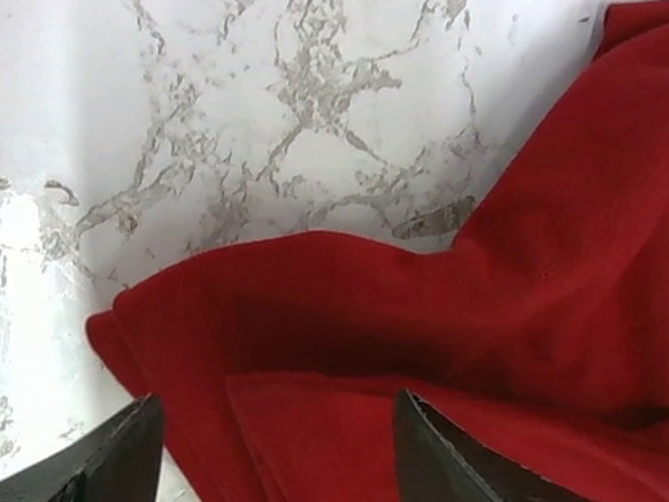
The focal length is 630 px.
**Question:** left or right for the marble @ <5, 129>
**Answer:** Left

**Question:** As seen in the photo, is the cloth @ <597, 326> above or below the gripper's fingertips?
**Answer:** Above

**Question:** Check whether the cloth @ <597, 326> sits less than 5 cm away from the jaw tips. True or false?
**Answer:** False

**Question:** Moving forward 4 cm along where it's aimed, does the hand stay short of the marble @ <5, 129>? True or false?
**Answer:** True

